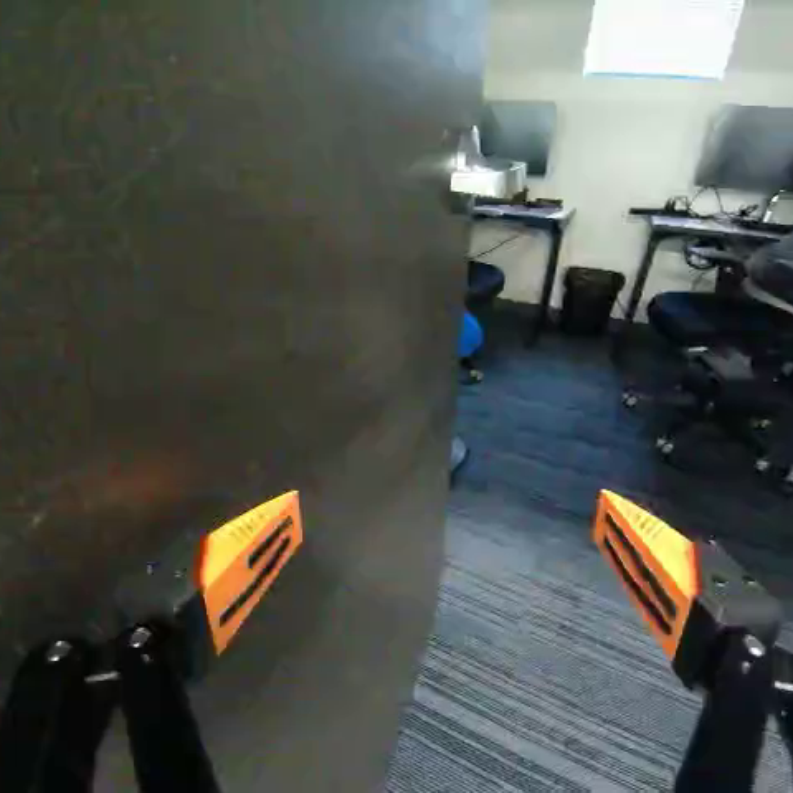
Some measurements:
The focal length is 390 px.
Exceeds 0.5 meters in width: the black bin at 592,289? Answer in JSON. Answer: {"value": false}
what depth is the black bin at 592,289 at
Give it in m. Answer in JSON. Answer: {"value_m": 2.47}
